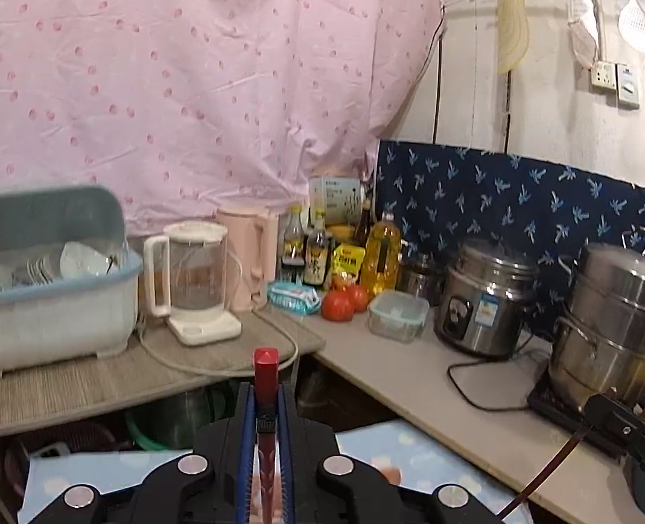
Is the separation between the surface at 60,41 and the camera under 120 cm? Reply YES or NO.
YES
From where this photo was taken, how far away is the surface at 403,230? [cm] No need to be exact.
137 cm
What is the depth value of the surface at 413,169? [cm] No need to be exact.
128 cm
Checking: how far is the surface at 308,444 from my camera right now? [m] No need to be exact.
0.09 m
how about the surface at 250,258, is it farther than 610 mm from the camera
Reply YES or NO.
YES
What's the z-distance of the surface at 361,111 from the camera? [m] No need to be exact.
1.19 m
